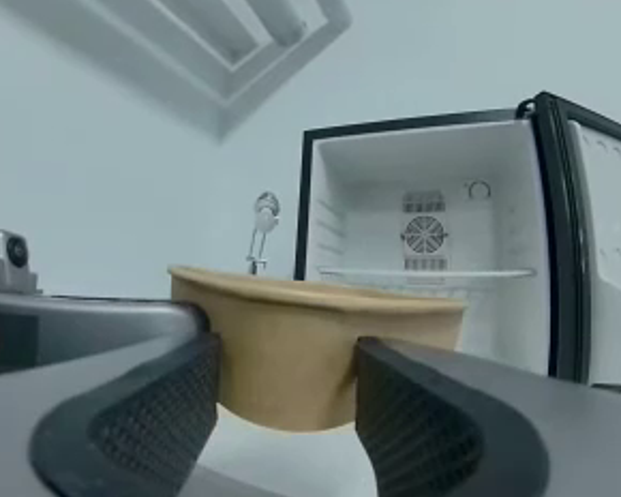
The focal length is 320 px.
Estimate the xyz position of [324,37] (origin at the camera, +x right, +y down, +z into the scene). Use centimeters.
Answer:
(6.2, -79.2, 105.5)

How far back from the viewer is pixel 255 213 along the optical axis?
0.739 meters

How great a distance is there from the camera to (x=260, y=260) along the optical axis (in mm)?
895

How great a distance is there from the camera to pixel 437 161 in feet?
2.046

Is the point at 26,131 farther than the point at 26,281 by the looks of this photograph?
Yes

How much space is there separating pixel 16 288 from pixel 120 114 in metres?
0.870

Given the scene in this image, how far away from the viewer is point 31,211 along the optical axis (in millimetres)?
601

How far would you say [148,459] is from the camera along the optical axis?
7.9 centimetres

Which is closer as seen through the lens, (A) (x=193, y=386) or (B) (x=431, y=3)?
(A) (x=193, y=386)

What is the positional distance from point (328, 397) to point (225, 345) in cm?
4.3

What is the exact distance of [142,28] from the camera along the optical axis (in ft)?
2.661

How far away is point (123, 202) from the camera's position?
83.5cm

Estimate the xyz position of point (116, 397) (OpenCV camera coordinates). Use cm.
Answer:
(-4.4, 3.6, 6.7)

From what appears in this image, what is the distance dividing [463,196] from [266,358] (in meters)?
0.674

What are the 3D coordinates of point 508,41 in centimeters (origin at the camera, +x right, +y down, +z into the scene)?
(63.5, -61.4, 79.2)

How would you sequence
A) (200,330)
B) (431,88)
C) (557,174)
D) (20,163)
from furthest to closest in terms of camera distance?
(431,88), (20,163), (557,174), (200,330)

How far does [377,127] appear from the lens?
1.777 ft

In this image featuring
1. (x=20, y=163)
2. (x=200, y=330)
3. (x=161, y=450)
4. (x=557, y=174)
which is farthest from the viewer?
(x=20, y=163)

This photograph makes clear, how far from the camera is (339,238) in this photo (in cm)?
70.5

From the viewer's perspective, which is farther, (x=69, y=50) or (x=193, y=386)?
(x=69, y=50)

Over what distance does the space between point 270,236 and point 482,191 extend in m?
0.627

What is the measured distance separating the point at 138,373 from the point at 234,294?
4.3cm

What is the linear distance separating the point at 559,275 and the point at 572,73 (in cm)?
75.8
